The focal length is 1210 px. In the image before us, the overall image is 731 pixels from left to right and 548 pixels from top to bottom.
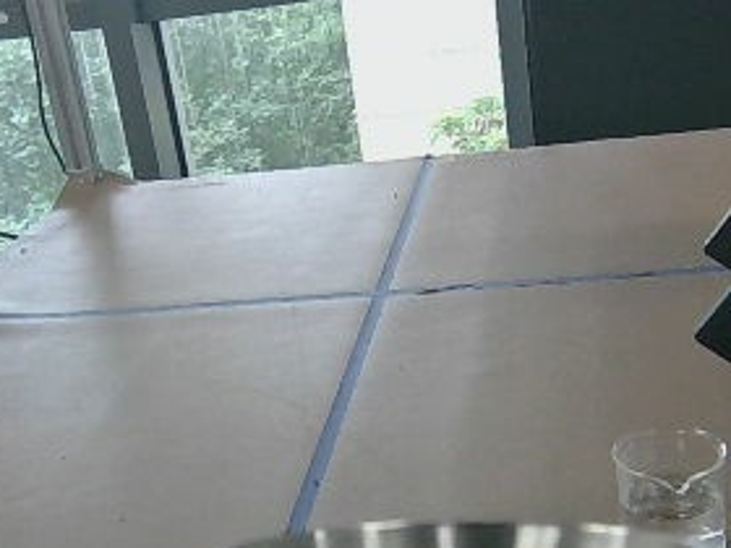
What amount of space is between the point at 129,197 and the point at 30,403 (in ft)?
1.714

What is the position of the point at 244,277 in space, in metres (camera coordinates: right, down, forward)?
(-0.102, 0.003, 1.021)

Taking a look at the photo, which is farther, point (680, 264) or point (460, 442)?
point (680, 264)

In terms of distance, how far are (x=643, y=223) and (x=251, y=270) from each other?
330mm

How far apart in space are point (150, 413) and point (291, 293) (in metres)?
0.209

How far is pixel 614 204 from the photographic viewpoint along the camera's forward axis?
3.510 feet

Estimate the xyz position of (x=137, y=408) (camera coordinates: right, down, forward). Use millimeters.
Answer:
(-151, 89, 800)

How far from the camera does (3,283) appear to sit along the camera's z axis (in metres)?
1.091

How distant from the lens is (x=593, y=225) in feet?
3.361

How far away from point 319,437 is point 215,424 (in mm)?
77

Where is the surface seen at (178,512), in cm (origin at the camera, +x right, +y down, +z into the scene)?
(-10.3, 13.2, 66.3)

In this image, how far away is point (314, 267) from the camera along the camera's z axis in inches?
40.11

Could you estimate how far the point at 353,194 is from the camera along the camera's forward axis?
1217 mm

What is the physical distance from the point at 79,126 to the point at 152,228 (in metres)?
0.213

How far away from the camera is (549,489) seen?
63.8cm

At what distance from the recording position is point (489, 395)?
0.750 metres

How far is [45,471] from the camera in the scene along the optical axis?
2.398 feet

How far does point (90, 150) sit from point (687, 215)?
667mm

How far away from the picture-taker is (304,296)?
3.156ft
